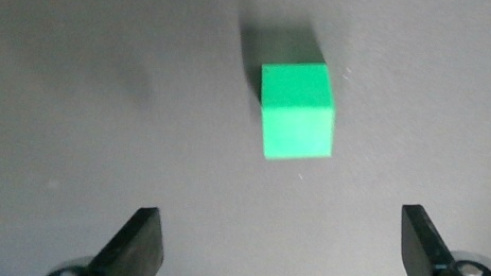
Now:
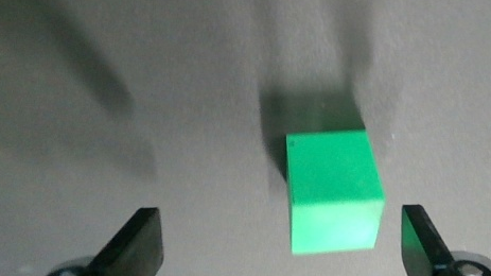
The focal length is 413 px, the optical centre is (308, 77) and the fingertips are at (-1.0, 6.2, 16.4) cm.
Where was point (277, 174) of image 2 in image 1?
[255, 99]
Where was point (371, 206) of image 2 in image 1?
[325, 113]
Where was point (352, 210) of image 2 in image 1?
[310, 117]
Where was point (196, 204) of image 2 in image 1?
[190, 128]
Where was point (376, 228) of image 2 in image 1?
[331, 137]
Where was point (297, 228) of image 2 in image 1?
[268, 134]
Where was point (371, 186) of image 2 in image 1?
[326, 100]
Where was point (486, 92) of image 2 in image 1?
[421, 28]
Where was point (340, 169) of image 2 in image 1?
[304, 91]
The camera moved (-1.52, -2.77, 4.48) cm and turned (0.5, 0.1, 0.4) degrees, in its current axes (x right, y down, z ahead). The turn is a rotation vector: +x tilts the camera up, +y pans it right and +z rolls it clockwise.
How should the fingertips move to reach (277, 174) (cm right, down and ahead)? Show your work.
Same point in image 1: (255, 99)
Lens distortion: small
Without the rotation = (255, 99) rotated by (-0.5, -0.1, -0.4) degrees = (254, 103)
Parallax in y = 103 − 174 = -71 px
Pixels from centre = 103 − 77 = 26 px
Depth = (focal length × move down − pixels from centre × move ahead) ÷ parallax = (413 × (-2.77) − 26 × 4.48) ÷ (-71) = (-1144.01 − 116.48) ÷ (-71) = -1260.49 ÷ (-71) = 17.8 cm
Right of the camera = (x − centre x) × depth ÷ focal length = (277 − 308) × 17.8 ÷ 413 = -1.3 cm
Down from the camera = (y − centre y) × depth ÷ focal length = (174 − 77) × 17.8 ÷ 413 = 4.2 cm
From the fingertips = (right, down, depth) − fingertips = (-1.3, 4.2, 17.8) − (-1.0, 6.2, 16.4) = (-0.3, -2.0, 1.4) cm
Between the fingers? no
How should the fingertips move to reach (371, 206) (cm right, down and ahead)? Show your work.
Same point in image 1: (325, 113)
Lens distortion: small
Without the rotation = (325, 113) rotated by (-0.5, -0.1, -0.4) degrees = (325, 117)
Parallax in y = 117 − 206 = -89 px
Pixels from centre = 117 − 77 = 40 px
Depth = (focal length × move down − pixels from centre × move ahead) ÷ parallax = (413 × (-2.77) − 40 × 4.48) ÷ (-89) = (-1144.01 − 179.2) ÷ (-89) = -1323.21 ÷ (-89) = 14.9 cm
Right of the camera = (x − centre x) × depth ÷ focal length = (371 − 308) × 14.9 ÷ 413 = 2.3 cm
Down from the camera = (y − centre y) × depth ÷ focal length = (206 − 77) × 14.9 ÷ 413 = 4.7 cm
From the fingertips = (right, down, depth) − fingertips = (2.3, 4.7, 14.9) − (-1.0, 6.2, 16.4) = (3.3, -1.5, -1.5) cm
Between the fingers? maybe
